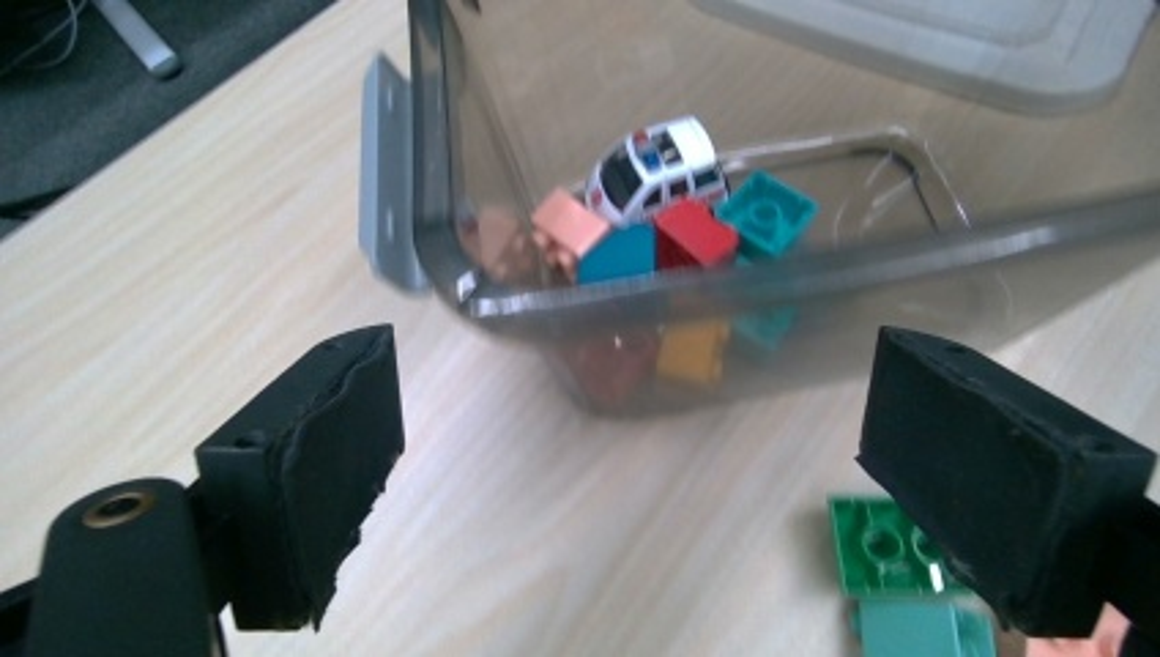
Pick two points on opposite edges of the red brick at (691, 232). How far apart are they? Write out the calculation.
Physical size ≈ 3.3 cm
Edge pixels: (658, 235), (737, 230)
Size in pixels = sqrt((737 - 658)^2 + (235 - 230)^2) = 79 px
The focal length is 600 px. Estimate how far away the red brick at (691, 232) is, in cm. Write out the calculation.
Distance = focal length * physical size / size in pixels = 600 * 3.3 / 79 = 25.1 cm
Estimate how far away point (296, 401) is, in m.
0.073
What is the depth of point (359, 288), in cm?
29.5
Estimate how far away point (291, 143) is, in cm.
34.7
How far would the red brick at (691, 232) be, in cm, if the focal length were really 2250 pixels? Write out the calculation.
Distance = focal length * physical size / size in pixels = 2250 * 3.3 / 79 = 94.0 cm
